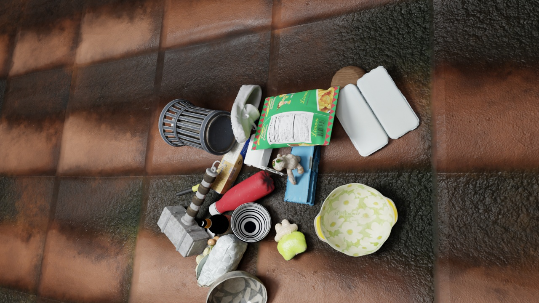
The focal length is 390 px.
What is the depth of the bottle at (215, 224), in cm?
116.5
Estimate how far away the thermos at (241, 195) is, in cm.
121.5
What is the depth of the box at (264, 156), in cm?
118.8
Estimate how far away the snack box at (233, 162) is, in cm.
126.1
